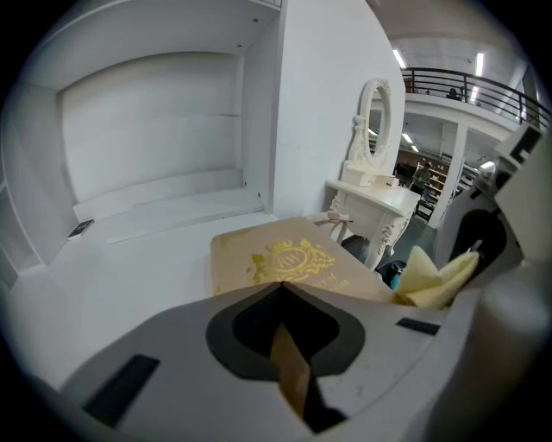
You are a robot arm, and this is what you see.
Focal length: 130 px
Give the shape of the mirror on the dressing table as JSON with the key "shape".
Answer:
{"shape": "oval"}
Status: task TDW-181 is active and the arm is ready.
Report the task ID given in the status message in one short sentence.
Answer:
The task ID is TDW-181.
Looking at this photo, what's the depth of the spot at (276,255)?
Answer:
~15.0 cm.
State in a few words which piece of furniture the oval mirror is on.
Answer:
on the white dressing table
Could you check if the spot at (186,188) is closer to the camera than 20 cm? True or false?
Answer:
False.
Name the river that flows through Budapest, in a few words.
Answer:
the Danube
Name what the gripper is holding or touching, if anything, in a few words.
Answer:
a beige box with gold print
